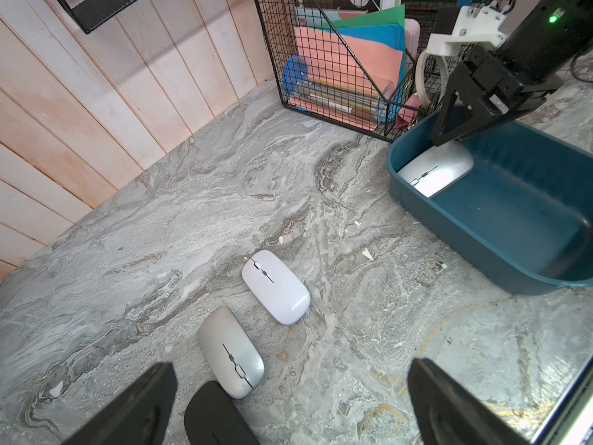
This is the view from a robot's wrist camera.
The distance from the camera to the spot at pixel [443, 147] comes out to 37 cm.
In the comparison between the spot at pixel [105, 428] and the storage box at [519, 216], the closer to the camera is the spot at pixel [105, 428].
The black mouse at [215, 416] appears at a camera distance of 28 cm.
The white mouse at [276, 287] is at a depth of 33 cm.
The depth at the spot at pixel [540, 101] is 27 cm.
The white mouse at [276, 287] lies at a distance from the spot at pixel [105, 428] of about 27 cm.
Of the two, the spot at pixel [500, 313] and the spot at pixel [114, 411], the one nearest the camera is the spot at pixel [114, 411].
